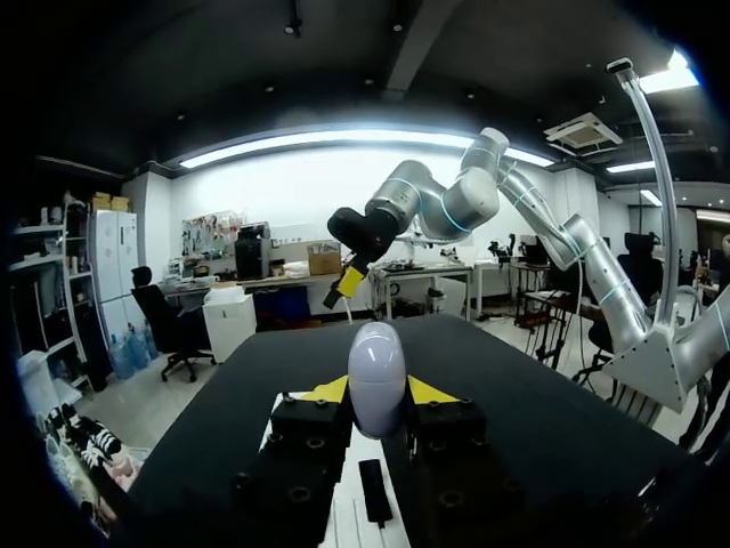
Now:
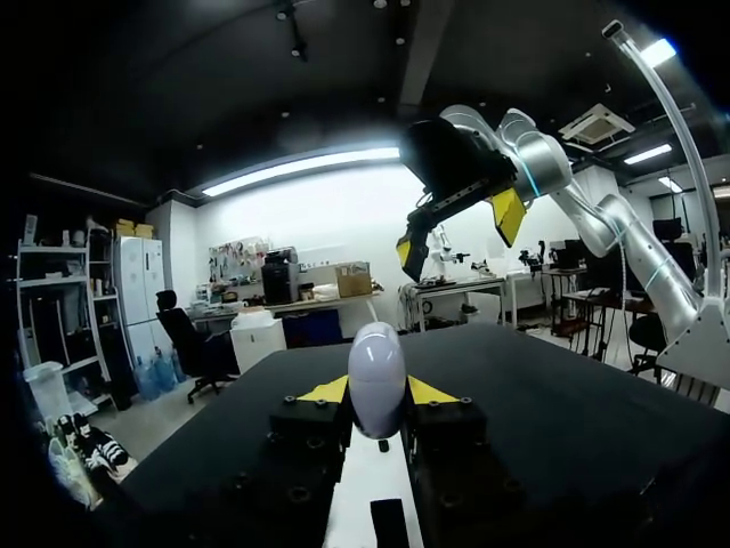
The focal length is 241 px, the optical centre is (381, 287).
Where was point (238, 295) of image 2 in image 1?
[210, 269]
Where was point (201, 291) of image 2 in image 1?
[173, 265]
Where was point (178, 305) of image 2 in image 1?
[153, 281]
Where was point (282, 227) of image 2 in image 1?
[257, 202]
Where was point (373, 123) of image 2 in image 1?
[357, 104]
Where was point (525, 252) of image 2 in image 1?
[495, 243]
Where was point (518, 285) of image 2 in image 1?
[485, 275]
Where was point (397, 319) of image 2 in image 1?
[364, 297]
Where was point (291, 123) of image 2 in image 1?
[275, 99]
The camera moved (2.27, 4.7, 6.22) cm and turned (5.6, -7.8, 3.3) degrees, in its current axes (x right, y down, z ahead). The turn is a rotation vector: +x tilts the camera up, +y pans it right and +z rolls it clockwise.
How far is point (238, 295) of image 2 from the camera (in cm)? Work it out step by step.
Same point in image 1: (210, 269)
Lens distortion: too large to triangulate
Depth ≈ 301.7 cm
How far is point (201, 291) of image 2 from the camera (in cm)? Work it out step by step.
Same point in image 1: (173, 265)
Lens distortion: too large to triangulate
Depth ≈ 289.3 cm
